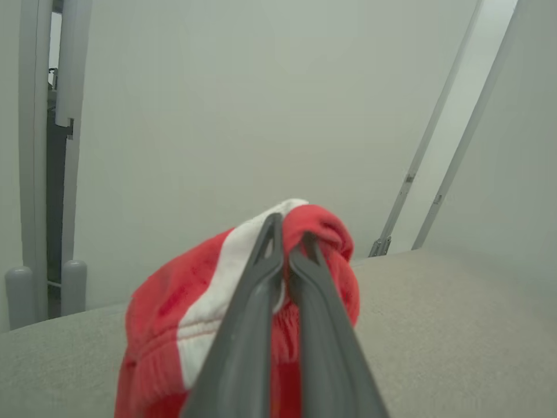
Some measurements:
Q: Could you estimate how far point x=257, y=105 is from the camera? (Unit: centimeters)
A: 60
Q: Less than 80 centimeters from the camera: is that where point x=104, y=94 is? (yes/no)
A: yes
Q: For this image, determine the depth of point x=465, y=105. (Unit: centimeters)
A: 98
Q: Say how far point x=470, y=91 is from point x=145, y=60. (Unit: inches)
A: 41
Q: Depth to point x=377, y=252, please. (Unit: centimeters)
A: 125
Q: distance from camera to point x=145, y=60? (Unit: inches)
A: 18
